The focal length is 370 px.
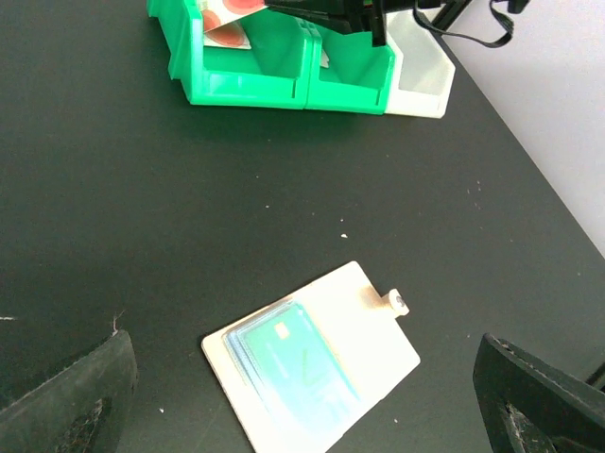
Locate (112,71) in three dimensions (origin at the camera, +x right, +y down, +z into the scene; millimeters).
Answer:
(-169, -140, 324)

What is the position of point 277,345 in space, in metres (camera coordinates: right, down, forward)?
(-0.018, 0.082, 0.259)

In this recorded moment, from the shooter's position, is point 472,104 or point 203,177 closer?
point 203,177

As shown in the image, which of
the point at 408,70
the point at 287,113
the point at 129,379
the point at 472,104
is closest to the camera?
the point at 129,379

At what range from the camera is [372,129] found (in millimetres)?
466

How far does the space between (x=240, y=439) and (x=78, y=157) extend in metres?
0.227

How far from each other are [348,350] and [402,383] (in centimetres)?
5.8

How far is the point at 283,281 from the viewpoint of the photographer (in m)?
0.298

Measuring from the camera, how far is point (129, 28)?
36.1 centimetres

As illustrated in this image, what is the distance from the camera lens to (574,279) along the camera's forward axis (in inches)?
20.21

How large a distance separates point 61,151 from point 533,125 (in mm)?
783

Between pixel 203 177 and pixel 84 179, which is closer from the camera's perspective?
pixel 84 179

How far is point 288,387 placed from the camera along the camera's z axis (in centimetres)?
24.9

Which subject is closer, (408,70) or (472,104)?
(408,70)

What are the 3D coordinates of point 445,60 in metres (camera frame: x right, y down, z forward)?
(0.195, -0.232, 0.503)

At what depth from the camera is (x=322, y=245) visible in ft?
1.099

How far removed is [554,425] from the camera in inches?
2.59

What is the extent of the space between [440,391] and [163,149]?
0.312 meters

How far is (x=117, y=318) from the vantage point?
230mm

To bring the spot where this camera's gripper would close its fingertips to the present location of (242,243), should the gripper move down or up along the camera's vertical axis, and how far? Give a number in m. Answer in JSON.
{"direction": "up", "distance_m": 0.022}

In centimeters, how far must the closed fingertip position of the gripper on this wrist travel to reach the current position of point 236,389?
16.4

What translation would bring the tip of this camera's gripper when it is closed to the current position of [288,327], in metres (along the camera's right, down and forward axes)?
(-0.011, 0.038, 0.174)

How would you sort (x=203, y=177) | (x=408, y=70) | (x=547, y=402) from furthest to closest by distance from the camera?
1. (x=408, y=70)
2. (x=203, y=177)
3. (x=547, y=402)

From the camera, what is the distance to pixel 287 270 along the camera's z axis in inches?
11.99

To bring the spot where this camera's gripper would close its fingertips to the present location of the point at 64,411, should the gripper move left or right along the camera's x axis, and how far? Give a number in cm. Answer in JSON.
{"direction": "left", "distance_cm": 4.5}

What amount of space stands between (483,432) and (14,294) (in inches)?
14.31

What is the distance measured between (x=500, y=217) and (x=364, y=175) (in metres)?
0.226
